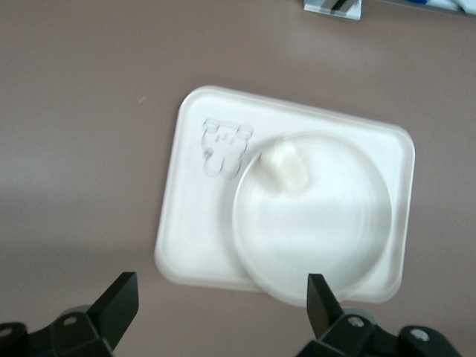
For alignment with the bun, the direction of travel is right.
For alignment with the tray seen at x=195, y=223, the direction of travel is left.
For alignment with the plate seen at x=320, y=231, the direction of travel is right.
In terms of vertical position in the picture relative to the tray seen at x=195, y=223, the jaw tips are further down.
